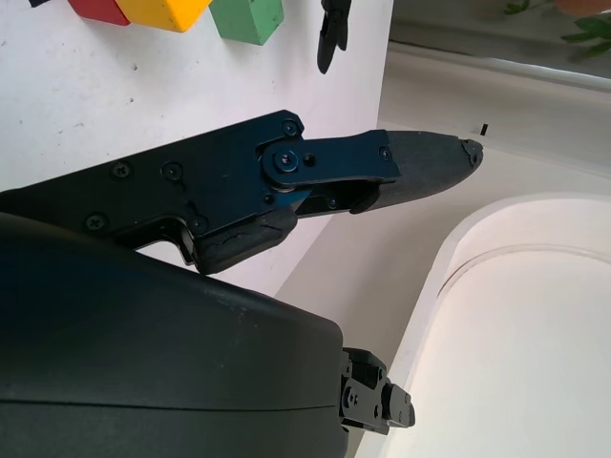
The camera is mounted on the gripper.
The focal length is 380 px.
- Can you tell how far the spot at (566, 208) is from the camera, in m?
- Seen from the camera, the spot at (566, 208) lies at a depth of 1.11 m.
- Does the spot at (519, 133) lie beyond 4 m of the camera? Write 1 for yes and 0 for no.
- 0
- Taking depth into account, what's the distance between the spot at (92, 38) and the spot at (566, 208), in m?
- The Euclidean distance from the spot at (92, 38) to the spot at (566, 208) measures 1.25 m.
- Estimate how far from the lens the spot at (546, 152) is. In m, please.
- Measured from the camera, the spot at (546, 152) is 1.69 m away.
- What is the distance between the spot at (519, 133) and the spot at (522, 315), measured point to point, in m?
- Taking depth into account, the spot at (519, 133) and the spot at (522, 315) are 1.11 m apart.
